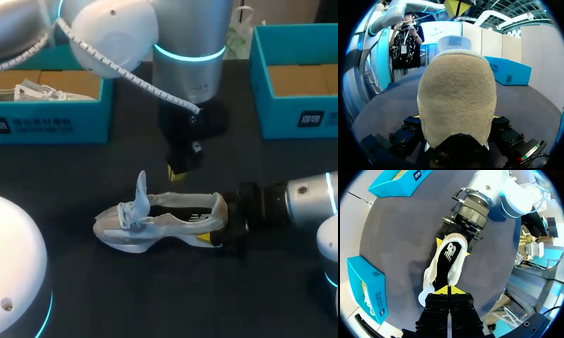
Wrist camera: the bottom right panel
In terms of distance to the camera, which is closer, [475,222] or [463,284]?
[475,222]

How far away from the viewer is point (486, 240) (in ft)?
1.028

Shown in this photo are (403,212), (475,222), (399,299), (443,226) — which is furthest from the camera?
(399,299)

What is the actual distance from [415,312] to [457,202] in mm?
603

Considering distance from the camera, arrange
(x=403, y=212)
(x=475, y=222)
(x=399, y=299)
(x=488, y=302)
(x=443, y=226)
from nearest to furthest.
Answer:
1. (x=475, y=222)
2. (x=443, y=226)
3. (x=403, y=212)
4. (x=399, y=299)
5. (x=488, y=302)

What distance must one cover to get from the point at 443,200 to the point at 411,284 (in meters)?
0.394

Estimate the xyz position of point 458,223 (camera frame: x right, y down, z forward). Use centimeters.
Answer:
(1.8, -8.5, 20.4)

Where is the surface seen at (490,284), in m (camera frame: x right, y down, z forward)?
(0.190, 0.150, 0.333)

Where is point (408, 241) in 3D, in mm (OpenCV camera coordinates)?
(-178, -52, 279)

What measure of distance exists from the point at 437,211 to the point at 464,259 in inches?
9.03

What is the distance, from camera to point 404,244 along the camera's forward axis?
278mm

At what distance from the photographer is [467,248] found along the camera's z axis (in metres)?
0.235

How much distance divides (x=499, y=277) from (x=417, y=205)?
52.4 cm

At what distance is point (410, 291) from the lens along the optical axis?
0.296 metres

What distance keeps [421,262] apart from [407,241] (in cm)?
10.6

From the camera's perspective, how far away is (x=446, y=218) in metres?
0.207

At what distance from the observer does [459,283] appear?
315 mm

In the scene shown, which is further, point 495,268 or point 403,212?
point 495,268

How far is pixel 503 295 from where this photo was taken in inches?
48.98

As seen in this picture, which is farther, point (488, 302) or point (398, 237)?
point (488, 302)

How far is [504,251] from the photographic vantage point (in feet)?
1.076

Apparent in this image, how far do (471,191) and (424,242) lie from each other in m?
0.244

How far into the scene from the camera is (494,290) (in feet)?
1.118
